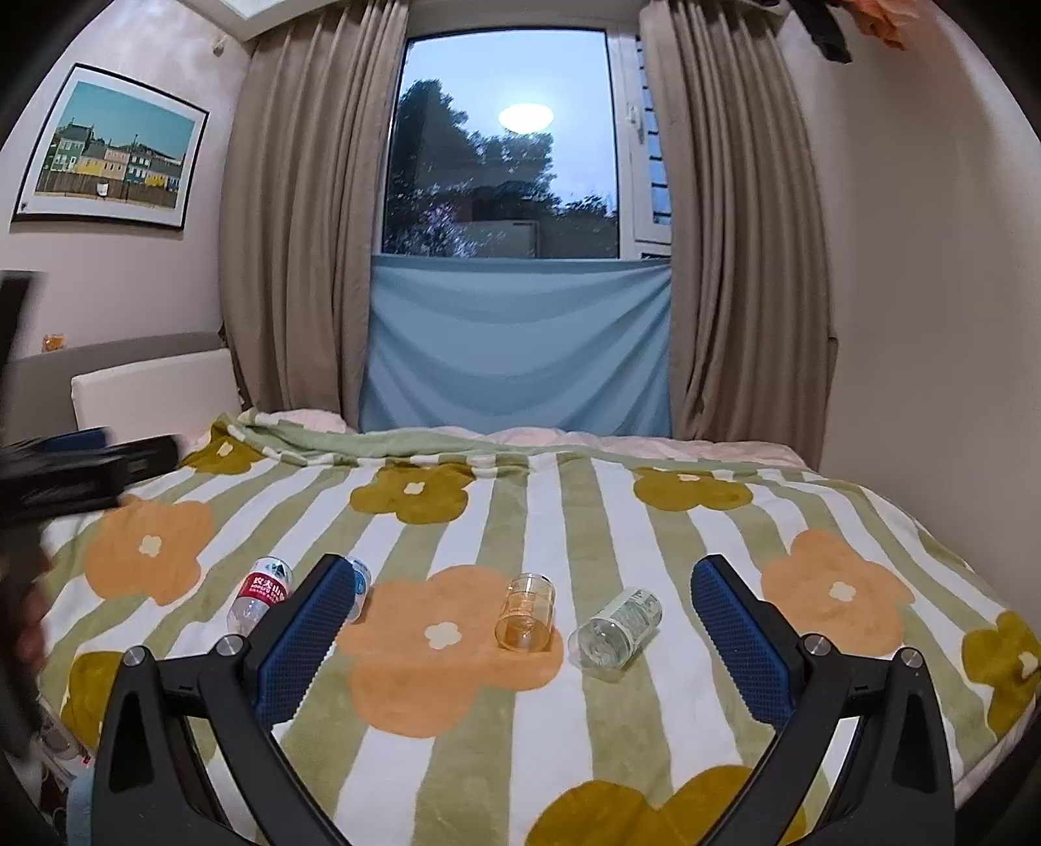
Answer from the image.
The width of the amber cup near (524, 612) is 2.2 in.
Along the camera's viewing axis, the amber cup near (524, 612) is 15.2 in out.
